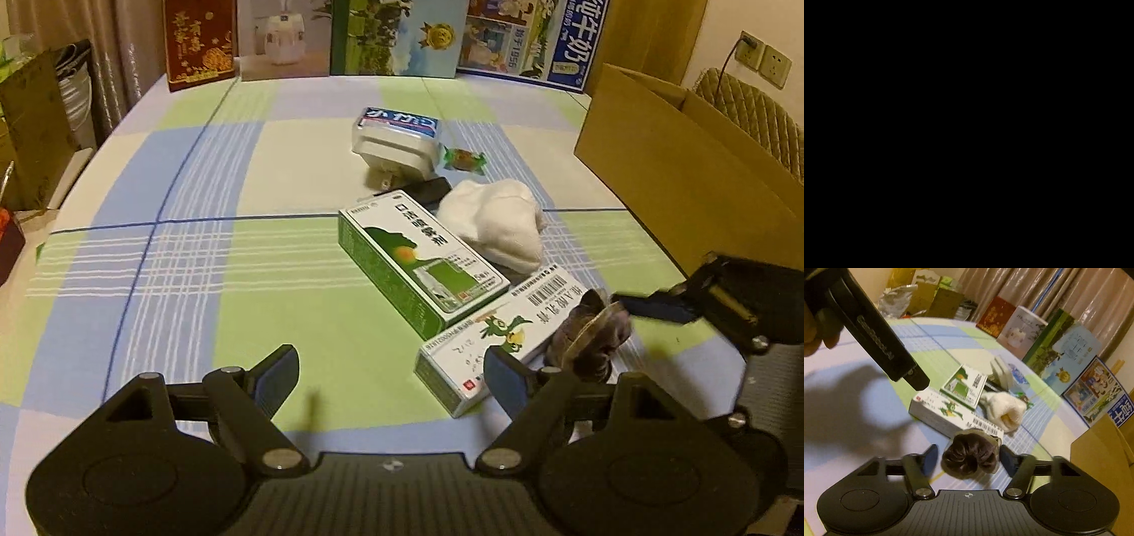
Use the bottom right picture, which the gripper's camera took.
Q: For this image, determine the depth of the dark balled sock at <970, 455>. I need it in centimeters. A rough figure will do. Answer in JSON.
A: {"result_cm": 13}
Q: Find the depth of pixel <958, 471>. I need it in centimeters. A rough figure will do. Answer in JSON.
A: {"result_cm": 15}
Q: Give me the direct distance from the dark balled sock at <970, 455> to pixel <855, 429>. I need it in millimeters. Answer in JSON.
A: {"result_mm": 122}
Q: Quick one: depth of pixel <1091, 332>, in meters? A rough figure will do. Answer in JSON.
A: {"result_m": 0.34}
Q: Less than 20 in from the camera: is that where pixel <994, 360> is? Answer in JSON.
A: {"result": true}
